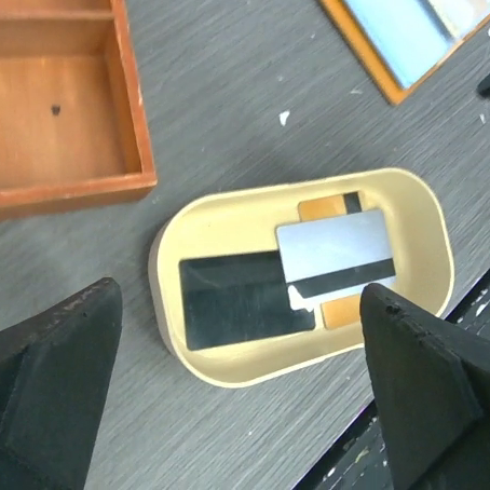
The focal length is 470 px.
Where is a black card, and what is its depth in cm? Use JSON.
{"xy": [239, 311], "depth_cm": 28.5}
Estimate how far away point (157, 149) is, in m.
0.282
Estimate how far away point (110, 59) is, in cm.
25.6
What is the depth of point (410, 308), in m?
0.115
